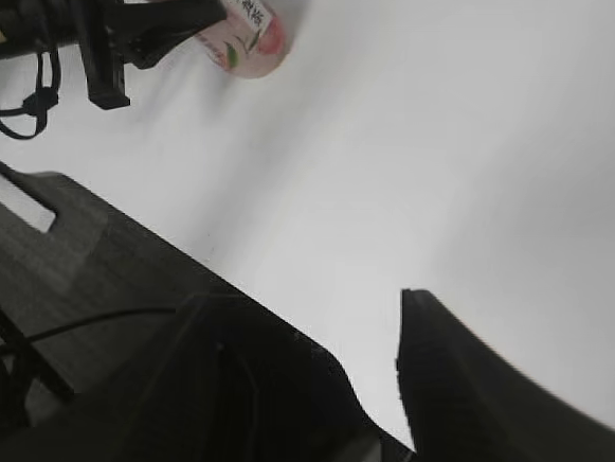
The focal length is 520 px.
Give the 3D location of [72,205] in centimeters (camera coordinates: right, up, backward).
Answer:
(-67.9, 7.5, -151.8)

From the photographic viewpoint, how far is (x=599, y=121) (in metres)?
0.356

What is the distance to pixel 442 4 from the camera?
15.91 inches

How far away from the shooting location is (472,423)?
2.86 inches

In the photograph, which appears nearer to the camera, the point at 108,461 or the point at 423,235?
the point at 108,461

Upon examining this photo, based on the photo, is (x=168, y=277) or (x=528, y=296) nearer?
(x=528, y=296)

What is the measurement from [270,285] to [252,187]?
0.278ft

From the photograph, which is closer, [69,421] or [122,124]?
[69,421]

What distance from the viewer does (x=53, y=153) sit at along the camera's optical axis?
515 millimetres

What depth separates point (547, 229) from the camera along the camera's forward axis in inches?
14.14

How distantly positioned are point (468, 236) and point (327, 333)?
12.8 cm

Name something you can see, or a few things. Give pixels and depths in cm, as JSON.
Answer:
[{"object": "dark floor", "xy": [36, 271], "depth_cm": 154.0}]

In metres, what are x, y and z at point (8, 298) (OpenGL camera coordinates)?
(-0.882, -0.198, -1.563)

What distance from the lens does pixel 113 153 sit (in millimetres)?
491

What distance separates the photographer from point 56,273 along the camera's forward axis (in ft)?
4.963

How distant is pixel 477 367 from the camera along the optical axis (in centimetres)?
8.5

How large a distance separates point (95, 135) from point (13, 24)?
175 mm

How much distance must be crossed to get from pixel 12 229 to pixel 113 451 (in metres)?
1.756
